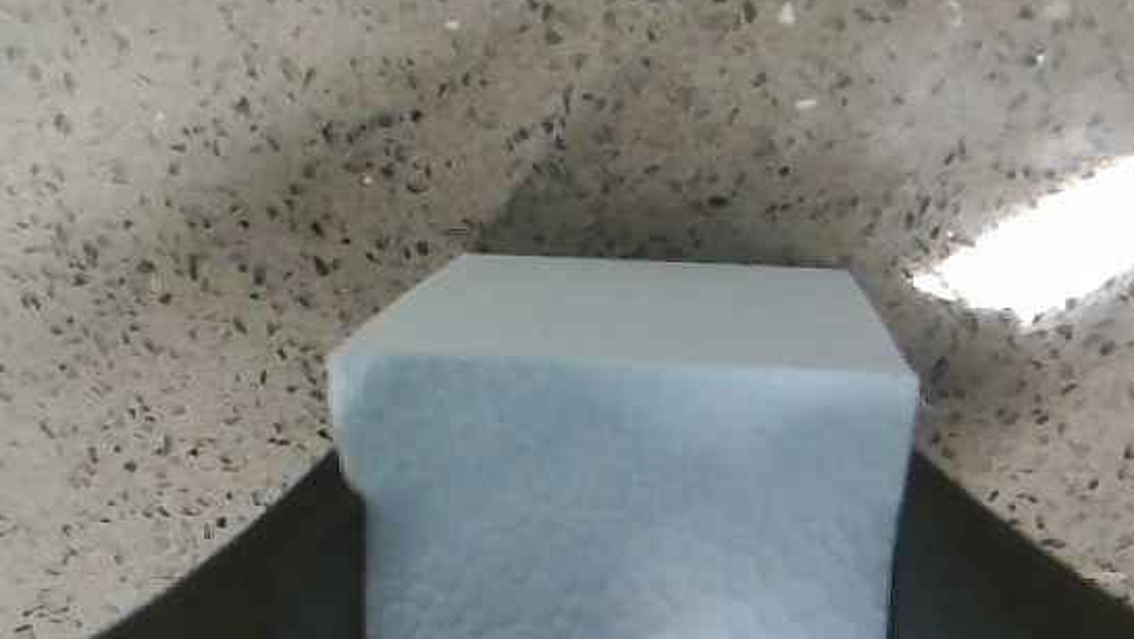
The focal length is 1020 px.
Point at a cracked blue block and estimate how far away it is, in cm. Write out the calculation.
Position in the image: (627, 469)
Edge pixels: (369, 539), (893, 539)
Span in pixels = 893 - 369 = 524 px
Real span ≈ 5.1 cm
Distance = focal length · real span / span in pixels = 1020 · 5.1 / 524 = 9.9 cm
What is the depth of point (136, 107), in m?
0.163
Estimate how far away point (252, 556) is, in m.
0.088
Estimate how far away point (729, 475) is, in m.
0.099
